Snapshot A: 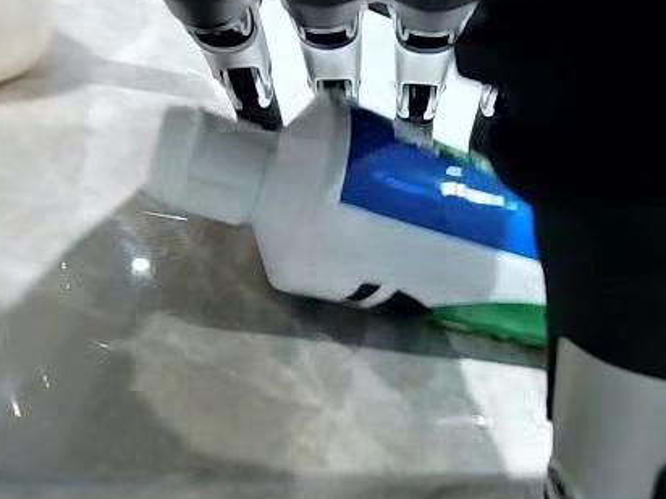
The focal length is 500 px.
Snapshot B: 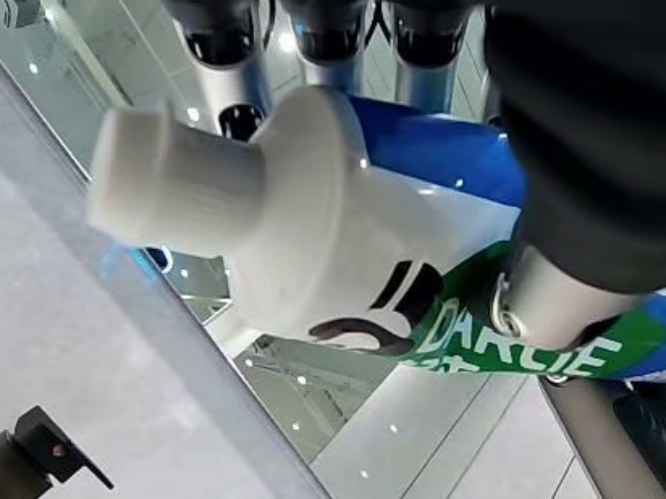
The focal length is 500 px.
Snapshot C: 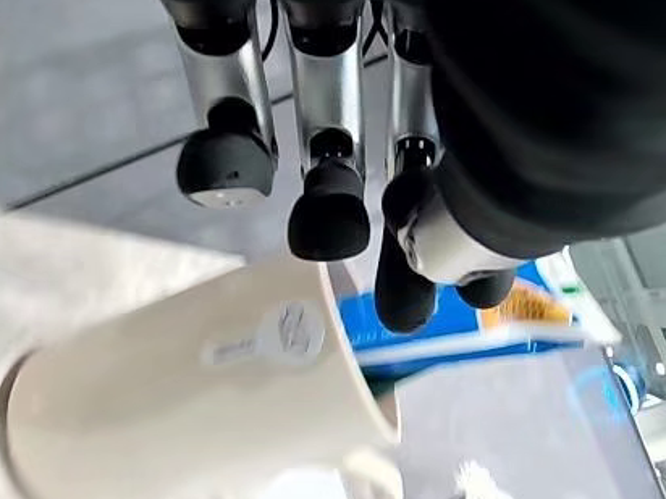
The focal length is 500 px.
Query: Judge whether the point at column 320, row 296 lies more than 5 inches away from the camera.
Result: Yes.
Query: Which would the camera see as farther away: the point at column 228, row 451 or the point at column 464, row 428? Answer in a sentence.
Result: Of the point at column 228, row 451 and the point at column 464, row 428, the camera is farther from the point at column 464, row 428.
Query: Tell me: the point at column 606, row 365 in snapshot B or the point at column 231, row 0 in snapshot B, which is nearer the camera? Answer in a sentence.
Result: Between the point at column 606, row 365 in snapshot B and the point at column 231, row 0 in snapshot B, the one closer to the camera is the point at column 231, row 0 in snapshot B.
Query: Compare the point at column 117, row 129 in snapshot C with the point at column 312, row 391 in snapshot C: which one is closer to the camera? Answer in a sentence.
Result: Between the point at column 117, row 129 in snapshot C and the point at column 312, row 391 in snapshot C, the one closer to the camera is the point at column 312, row 391 in snapshot C.
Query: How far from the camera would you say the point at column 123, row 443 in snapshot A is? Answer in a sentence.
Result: The estimated depth of the point at column 123, row 443 in snapshot A from the camera is 4.4 inches.
